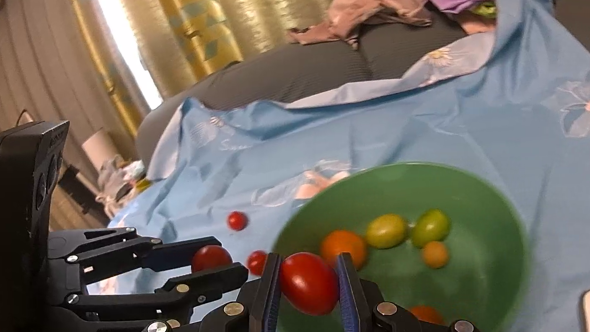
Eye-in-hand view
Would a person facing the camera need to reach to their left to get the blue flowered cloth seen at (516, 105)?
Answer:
yes
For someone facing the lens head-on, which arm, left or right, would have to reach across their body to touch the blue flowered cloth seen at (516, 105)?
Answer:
right
